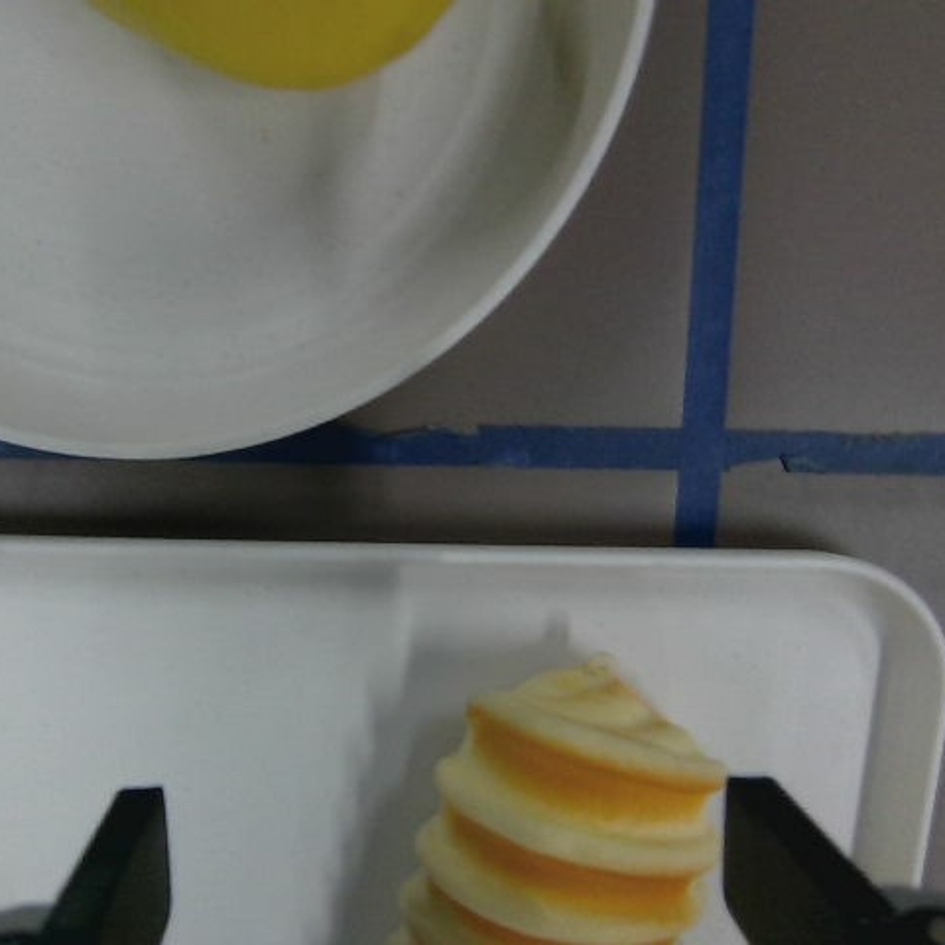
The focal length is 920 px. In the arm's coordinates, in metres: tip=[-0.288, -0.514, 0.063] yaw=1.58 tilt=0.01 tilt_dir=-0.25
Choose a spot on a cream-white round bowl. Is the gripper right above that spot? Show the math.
Cream-white round bowl: at (85, 245)
Going straight down, the gripper lands at: (422, 679)
Offset right in the image ≈ -0.072 m
Offset up in the image ≈ 0.104 m
Image right, in the arm's axes = (cos(yaw), sin(yaw)) = (cos(1.58), sin(1.58)) = (-0.009, 1.000)
Image up, in the arm's axes = (-sin(yaw), cos(yaw)) = (-1.000, -0.009)
Move = offset right · image right + offset up · image up = -0.072 · (-0.009, 1.000) + 0.104 · (-1.000, -0.009) = (-0.103, -0.073) m
New position = tip + move = (-0.288, -0.514) + (-0.103, -0.073) = (-0.391, -0.587) m
Distance to move = √((-0.103)² + (-0.073)²) = 0.126 m
Lined up (within 0.02 m)? 0.126 ≥ 0.02, so no
